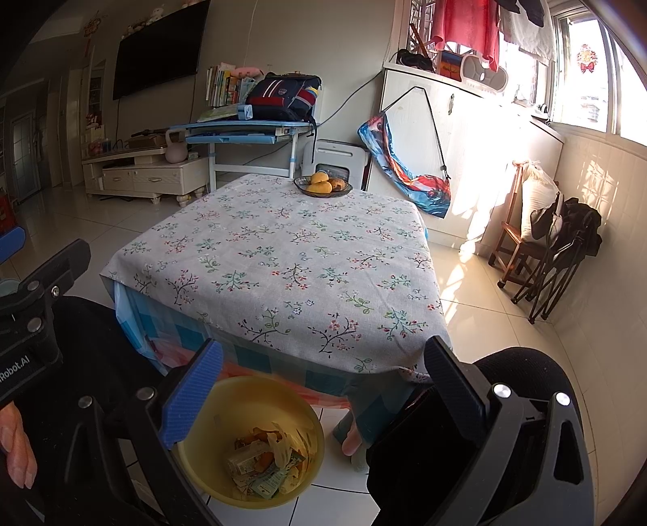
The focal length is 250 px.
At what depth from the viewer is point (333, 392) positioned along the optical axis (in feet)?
1.099

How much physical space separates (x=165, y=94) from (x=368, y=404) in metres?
2.397

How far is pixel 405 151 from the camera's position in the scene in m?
1.163

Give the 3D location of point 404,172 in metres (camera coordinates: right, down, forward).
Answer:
(0.430, -0.522, 1.199)

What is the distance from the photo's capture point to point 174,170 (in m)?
1.324

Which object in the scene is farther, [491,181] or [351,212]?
[491,181]

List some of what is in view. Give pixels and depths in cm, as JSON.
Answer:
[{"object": "yellow basin", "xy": [311, 429], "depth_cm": 33.0}, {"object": "tiled floor", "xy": [505, 323], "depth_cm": 91.5}, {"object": "fruit bowl", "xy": [322, 185], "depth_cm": 57.4}]

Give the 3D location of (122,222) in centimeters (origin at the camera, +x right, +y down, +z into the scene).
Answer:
(-138.2, -33.8, 127.1)

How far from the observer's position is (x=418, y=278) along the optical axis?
0.335 metres

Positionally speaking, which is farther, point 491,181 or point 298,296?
point 491,181

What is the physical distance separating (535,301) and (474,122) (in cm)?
98.3

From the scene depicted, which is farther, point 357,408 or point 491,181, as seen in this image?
point 491,181

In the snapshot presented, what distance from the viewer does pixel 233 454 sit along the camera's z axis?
392mm

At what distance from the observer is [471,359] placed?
75.7 cm

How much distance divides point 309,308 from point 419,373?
139 millimetres

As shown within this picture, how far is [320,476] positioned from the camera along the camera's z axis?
0.419 meters

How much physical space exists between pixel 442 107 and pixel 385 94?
0.309 metres

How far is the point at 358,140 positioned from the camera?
1.401m
